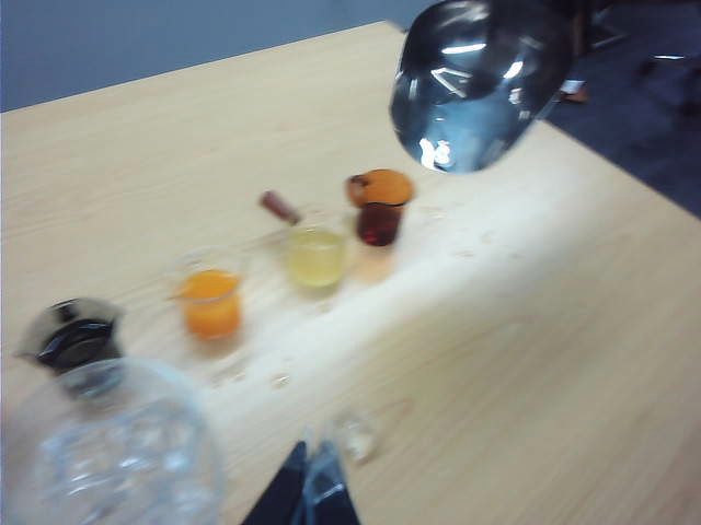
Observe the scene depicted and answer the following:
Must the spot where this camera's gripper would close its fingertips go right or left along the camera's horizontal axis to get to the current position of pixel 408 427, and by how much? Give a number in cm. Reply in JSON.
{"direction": "right", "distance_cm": 4.8}

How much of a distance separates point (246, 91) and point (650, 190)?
0.56m

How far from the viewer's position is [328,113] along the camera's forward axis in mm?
685

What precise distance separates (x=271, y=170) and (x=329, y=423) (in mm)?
321

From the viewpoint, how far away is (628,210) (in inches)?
24.31

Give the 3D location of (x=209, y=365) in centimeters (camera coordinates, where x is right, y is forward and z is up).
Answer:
(-12.5, 41.4, -8.5)

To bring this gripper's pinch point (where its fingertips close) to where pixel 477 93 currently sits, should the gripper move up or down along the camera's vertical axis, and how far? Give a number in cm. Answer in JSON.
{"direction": "up", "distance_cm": 15.1}

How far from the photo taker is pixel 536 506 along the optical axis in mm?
368

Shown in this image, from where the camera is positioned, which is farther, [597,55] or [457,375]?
[597,55]

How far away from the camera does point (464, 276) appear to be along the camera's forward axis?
0.51 metres

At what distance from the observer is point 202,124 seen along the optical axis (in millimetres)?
636

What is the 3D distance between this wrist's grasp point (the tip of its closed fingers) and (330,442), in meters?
0.30

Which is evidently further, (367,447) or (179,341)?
(179,341)

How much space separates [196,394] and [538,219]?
42.0cm

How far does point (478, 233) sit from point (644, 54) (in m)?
2.92

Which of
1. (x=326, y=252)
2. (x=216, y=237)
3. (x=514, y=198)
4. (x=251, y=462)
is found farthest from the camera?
(x=514, y=198)

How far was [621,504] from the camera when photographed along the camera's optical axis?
376 millimetres

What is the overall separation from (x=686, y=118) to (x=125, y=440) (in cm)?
276.2

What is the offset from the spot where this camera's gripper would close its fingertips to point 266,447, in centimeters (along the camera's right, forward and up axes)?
(-6.1, 27.9, -10.0)

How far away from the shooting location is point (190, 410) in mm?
387

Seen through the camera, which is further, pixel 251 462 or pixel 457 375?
pixel 457 375

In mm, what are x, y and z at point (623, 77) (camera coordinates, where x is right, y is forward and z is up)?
(1365, 2586, 968)

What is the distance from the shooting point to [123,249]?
48.4 cm

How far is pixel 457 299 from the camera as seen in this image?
1.615 ft

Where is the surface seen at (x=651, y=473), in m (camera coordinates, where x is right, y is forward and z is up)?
(0.231, 0.395, -0.166)

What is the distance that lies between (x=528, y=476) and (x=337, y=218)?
31.1cm

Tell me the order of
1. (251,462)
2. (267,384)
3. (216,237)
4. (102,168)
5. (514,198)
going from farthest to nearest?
(514,198) → (102,168) → (216,237) → (267,384) → (251,462)
